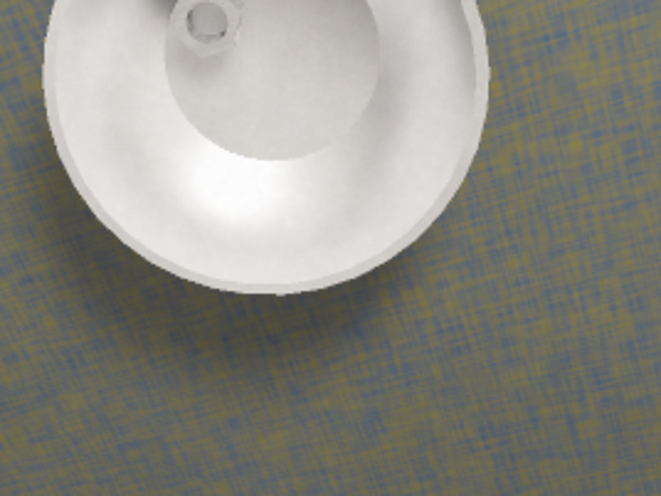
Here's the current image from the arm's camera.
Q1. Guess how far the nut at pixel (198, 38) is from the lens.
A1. Maybe 0.32 m.

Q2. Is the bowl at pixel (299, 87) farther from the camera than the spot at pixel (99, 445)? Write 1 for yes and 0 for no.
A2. 0

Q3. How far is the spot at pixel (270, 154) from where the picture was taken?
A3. It's roughly 0.34 m from the lens.

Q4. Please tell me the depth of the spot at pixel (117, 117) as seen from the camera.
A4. I'd estimate 0.32 m.

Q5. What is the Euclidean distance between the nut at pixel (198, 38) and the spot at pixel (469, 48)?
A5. That's roughly 0.07 m.

